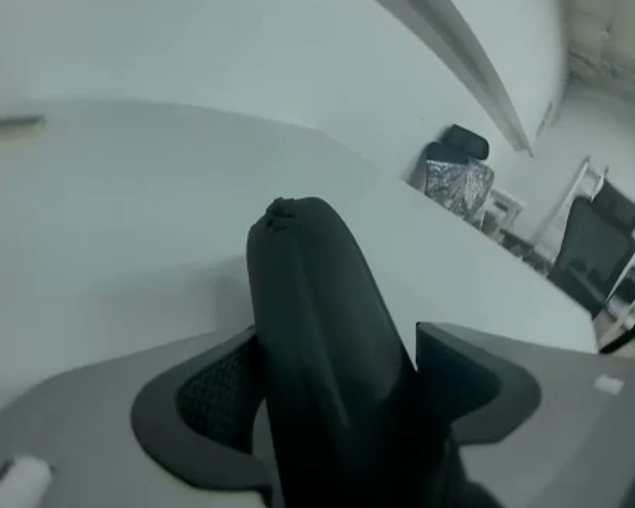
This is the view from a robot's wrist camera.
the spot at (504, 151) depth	185.7 cm
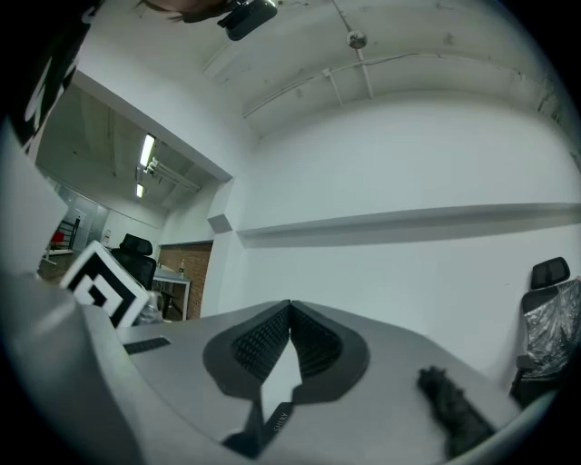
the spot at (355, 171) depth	92.7 cm
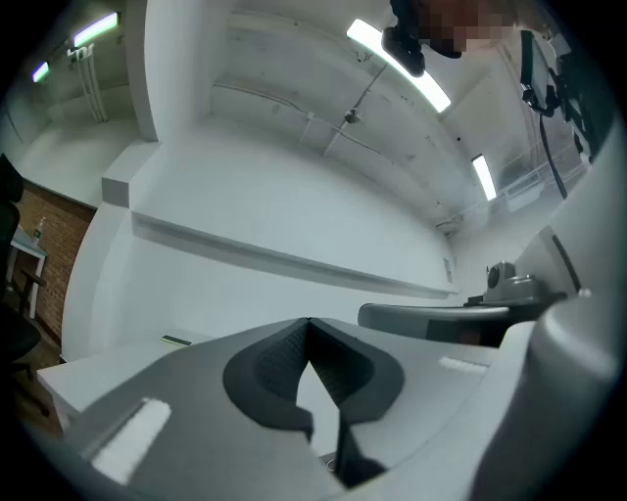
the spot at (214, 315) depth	89.1 cm
